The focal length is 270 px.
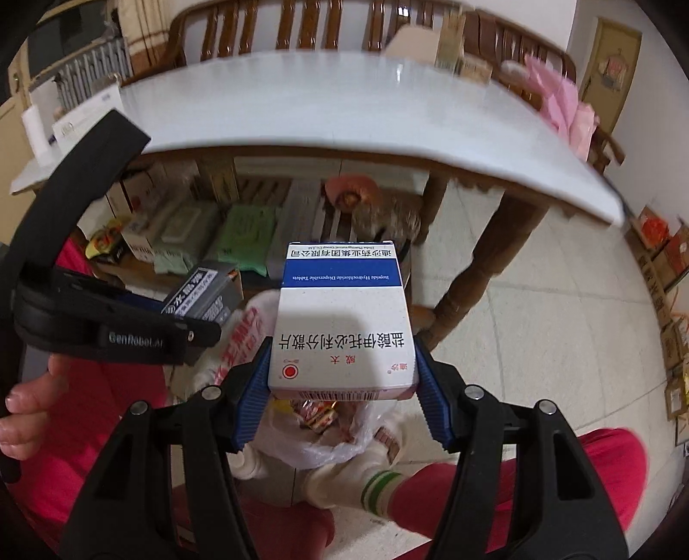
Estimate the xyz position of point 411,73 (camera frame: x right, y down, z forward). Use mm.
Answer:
(98, -300, 297)

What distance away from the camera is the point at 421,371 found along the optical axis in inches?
3.69

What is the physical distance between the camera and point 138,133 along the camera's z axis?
0.081 m

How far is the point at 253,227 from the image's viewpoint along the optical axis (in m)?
0.483

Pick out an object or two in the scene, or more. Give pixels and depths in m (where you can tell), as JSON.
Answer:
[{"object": "white-and-blue medicine box", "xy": [342, 328], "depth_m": 0.114}, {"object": "clear bag", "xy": [327, 448]}, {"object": "bench", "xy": [331, 25]}]

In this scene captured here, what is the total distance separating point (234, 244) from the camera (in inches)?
18.18

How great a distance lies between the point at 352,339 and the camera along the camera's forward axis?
110 mm

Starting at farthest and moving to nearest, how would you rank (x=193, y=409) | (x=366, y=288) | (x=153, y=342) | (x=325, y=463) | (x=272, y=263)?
(x=272, y=263)
(x=325, y=463)
(x=366, y=288)
(x=153, y=342)
(x=193, y=409)

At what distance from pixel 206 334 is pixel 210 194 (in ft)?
1.585

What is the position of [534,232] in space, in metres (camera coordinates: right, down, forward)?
(0.803, -0.190, 0.906)

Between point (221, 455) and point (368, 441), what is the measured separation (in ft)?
1.053

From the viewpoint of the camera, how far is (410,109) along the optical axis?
18.9 centimetres

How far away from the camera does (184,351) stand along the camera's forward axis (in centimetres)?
10.5

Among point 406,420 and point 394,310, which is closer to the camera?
point 394,310

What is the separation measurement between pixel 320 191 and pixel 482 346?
0.564m

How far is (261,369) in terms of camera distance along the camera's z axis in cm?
9.2

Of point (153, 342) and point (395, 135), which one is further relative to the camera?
point (395, 135)

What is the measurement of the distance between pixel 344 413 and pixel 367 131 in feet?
1.364
